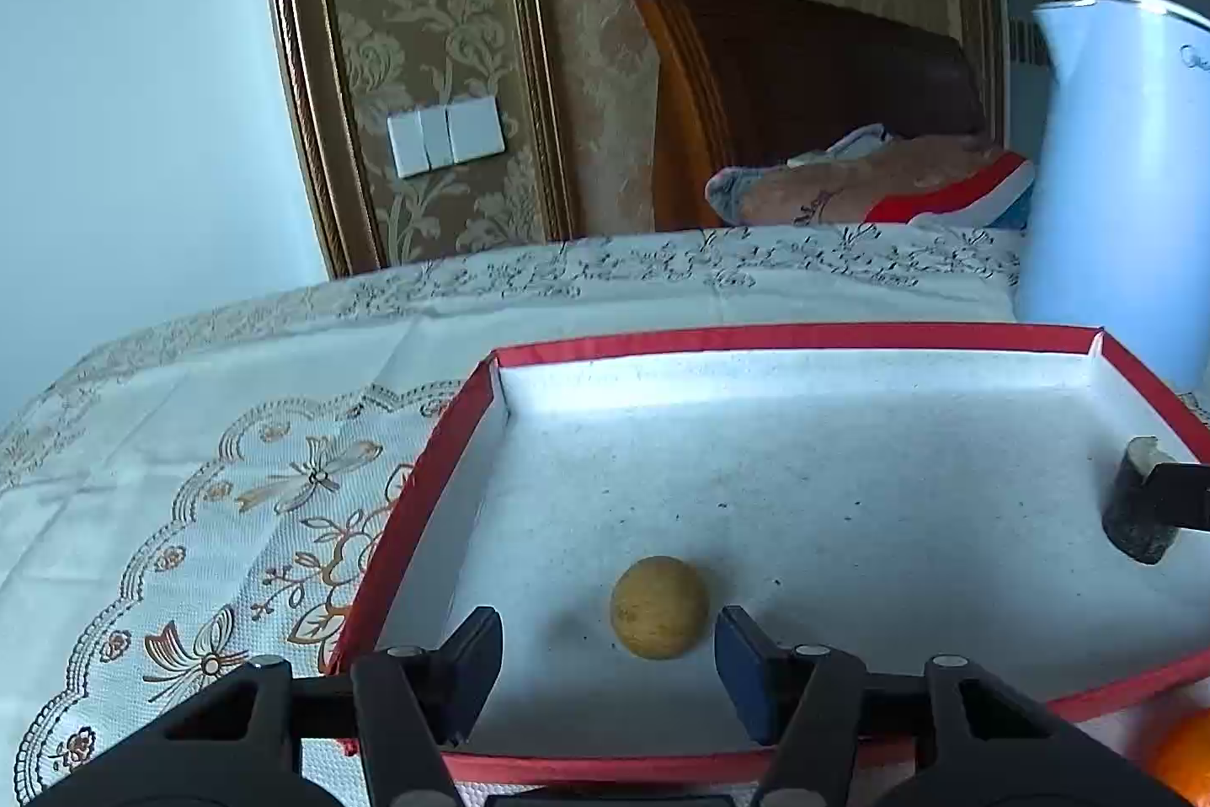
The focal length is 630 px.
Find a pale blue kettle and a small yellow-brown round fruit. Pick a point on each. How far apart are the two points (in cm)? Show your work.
Pale blue kettle: at (1122, 237), depth ≈ 24.5 cm
Small yellow-brown round fruit: at (659, 602), depth ≈ 16.9 cm
Offset across the image ≈ 31.7 cm
Depth offset = 24.5 − 16.9 = 7.6 cm
Distance = √(offset across the image² + depth offset²) = √(31.7² + 7.6²) = 32.6 cm
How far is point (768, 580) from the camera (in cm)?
20.0
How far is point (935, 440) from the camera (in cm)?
24.6
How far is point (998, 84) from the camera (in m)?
2.32
